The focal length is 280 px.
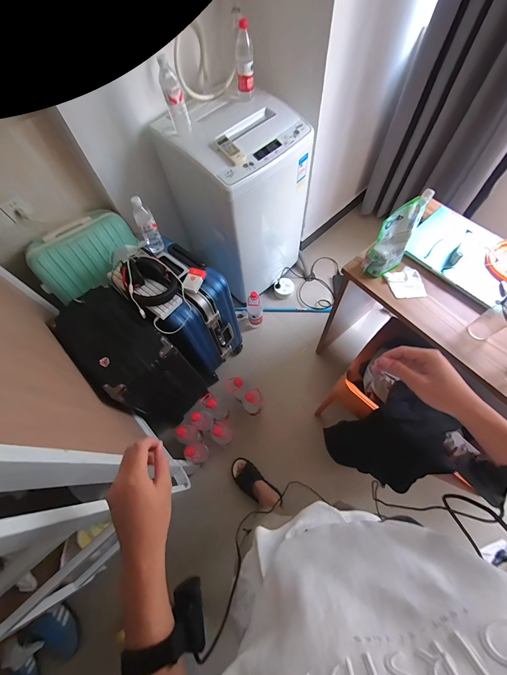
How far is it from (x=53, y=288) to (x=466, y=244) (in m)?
1.591

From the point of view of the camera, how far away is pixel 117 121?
1072 mm

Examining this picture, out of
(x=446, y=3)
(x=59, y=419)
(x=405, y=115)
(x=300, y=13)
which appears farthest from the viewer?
(x=405, y=115)

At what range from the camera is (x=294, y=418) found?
64.04 inches

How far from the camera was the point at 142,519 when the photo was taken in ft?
1.127

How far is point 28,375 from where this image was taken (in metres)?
0.655

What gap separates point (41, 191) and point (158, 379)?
95.3 cm

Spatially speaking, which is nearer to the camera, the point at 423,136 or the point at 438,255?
the point at 438,255

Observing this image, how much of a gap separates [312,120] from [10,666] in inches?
101.16

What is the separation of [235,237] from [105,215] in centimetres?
57.4

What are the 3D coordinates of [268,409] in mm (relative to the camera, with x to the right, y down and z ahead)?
(84, 418, 1632)

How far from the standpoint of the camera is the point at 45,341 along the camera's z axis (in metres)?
0.910

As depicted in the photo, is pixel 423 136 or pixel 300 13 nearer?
pixel 300 13

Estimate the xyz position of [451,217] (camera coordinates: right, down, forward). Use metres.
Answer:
(0.692, -0.419, 0.986)

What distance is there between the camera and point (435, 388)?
39.8cm

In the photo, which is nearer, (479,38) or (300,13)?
(300,13)

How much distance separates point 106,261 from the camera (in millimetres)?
1288

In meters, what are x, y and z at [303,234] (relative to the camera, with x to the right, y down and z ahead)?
(0.329, -0.676, 1.849)

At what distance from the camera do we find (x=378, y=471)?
1.024 meters

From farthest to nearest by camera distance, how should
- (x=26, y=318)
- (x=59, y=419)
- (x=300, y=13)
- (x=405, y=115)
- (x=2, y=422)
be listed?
(x=405, y=115) → (x=300, y=13) → (x=26, y=318) → (x=59, y=419) → (x=2, y=422)

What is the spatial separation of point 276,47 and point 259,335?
1.300 meters

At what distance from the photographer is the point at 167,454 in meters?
1.130

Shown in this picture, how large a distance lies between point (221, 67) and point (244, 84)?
6.87 inches
